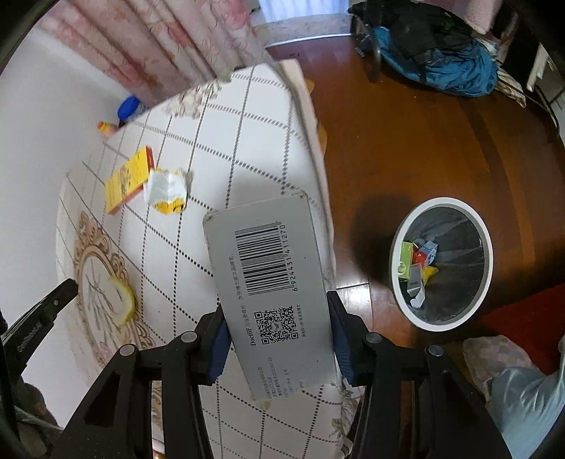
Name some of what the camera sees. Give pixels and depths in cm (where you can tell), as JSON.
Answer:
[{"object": "grey box", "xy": [268, 275], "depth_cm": 9.0}, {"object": "flat yellow box", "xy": [129, 180], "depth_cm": 23.4}, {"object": "checked tablecloth", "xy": [247, 141], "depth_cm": 21.6}, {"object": "blue bag", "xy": [452, 71]}, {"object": "white bin", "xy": [441, 203], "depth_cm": 31.5}, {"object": "lemon peel", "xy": [125, 298], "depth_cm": 23.2}]

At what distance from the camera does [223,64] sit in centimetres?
65.0

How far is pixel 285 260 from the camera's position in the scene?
9.0 cm

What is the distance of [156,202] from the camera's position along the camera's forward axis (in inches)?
8.28

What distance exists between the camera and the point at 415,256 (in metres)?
0.471

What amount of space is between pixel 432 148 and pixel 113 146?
877 mm

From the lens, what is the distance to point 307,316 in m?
0.093

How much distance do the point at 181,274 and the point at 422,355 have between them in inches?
8.97

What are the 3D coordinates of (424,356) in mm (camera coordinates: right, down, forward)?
(55, 44, 61)

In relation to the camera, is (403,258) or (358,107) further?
(358,107)

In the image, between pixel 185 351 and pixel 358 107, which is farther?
pixel 358 107

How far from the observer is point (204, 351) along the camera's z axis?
0.070 meters

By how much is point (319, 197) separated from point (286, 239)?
141 millimetres

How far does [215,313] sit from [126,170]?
26.9 centimetres

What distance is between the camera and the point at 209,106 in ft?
0.764

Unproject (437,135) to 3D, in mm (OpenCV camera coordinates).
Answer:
(561, -374, 563)

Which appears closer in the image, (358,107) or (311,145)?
(311,145)

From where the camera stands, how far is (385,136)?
60.4 centimetres
